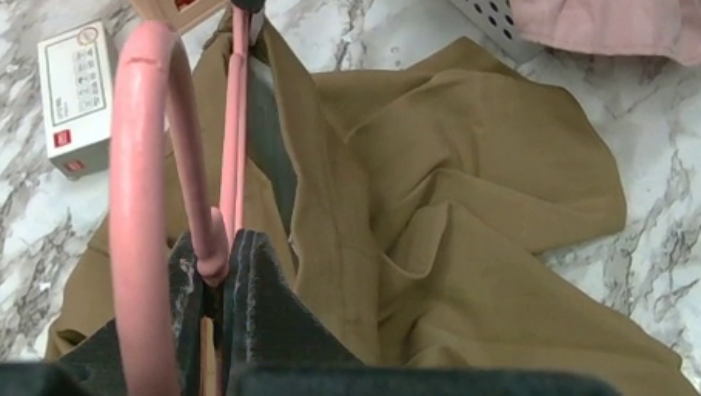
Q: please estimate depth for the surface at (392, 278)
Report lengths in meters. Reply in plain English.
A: In this image, the depth of the surface at (392, 278) is roughly 0.368 m.
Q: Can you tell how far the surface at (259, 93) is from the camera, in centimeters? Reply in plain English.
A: Relative to the camera, the surface at (259, 93) sits at a depth of 30.1 cm.
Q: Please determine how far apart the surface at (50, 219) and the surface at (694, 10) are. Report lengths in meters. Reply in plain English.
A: A straight line from the surface at (50, 219) to the surface at (694, 10) would be 0.427 m long.
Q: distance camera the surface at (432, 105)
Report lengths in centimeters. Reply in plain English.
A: From the viewpoint of this photo, the surface at (432, 105) is 41.9 cm away.
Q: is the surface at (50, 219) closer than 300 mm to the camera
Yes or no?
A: no
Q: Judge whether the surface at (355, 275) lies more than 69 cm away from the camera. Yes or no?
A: no
